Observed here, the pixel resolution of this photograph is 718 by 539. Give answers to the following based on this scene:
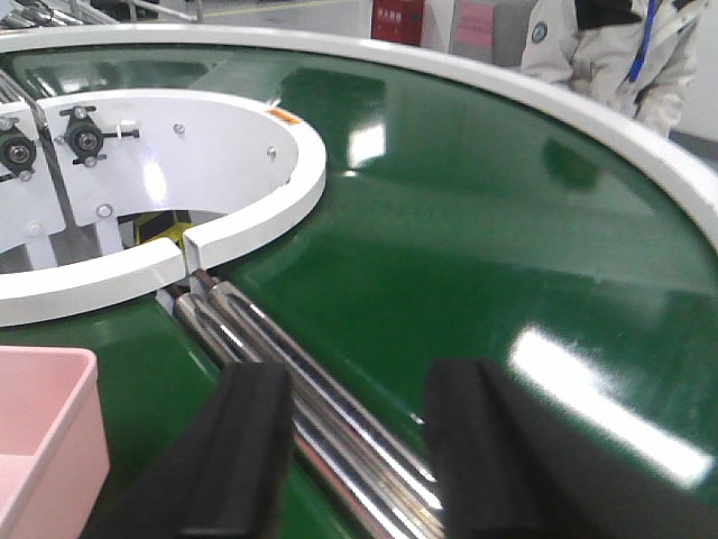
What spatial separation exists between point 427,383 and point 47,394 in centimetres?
34.9

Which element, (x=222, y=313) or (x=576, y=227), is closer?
(x=222, y=313)

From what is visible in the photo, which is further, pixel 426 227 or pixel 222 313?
pixel 426 227

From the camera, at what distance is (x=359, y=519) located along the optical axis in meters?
0.390

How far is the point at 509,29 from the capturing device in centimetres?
189.9

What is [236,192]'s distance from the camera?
1.031 m

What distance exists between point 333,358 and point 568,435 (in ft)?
1.429

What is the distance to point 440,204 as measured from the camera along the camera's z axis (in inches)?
30.11

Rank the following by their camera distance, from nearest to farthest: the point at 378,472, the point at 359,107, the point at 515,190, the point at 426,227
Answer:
the point at 378,472 < the point at 426,227 < the point at 515,190 < the point at 359,107

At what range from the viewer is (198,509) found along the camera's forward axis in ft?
0.251

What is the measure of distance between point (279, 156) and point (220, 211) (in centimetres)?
21.9

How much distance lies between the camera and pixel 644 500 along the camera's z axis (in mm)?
72

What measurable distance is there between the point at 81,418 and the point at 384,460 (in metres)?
0.214

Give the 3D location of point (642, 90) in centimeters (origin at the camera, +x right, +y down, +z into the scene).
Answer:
(77.8, -44.1, 153.4)

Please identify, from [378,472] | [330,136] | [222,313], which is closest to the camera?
[378,472]

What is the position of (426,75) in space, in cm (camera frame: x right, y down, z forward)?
(15.5, -39.6, 125.7)

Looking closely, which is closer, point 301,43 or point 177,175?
point 177,175

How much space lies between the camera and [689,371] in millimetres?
512

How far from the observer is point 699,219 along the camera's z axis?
0.724m

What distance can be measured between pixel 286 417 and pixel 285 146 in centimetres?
80.6

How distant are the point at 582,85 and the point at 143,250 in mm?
1401

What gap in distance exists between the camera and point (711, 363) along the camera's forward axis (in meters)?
0.520

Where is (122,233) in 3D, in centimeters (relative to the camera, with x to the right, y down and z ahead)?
(-45.9, -3.6, 109.3)
